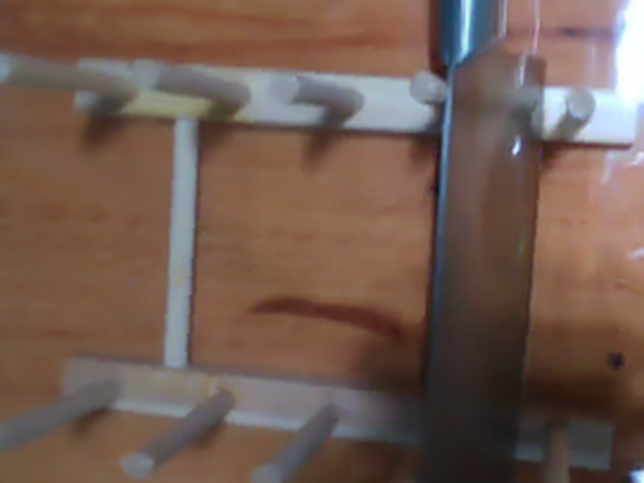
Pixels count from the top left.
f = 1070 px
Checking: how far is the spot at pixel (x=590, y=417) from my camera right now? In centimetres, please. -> I'd say 40 centimetres.
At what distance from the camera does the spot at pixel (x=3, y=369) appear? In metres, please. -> It's roughly 0.46 metres from the lens.
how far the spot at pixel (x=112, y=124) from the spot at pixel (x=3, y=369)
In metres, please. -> The distance is about 0.11 metres.
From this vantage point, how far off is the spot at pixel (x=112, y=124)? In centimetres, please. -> 44 centimetres from the camera.
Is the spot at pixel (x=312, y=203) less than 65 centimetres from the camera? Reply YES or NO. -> YES
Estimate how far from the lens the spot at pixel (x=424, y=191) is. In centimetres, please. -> It's about 41 centimetres away.
